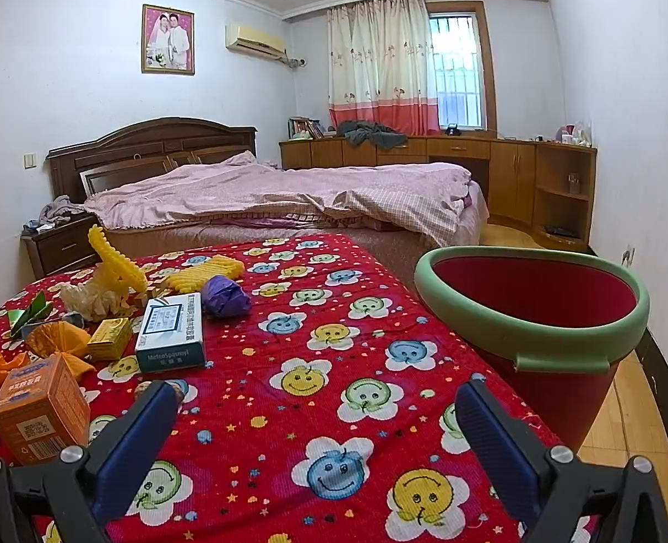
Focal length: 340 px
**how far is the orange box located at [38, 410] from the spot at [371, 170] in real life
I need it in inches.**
92.4 inches

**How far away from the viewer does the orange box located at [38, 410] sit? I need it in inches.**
4.1 inches

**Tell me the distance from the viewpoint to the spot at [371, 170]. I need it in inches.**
89.9 inches

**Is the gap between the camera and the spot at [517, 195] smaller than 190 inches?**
yes

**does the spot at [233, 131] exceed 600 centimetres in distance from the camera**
no

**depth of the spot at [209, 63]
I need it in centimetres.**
255.7 centimetres

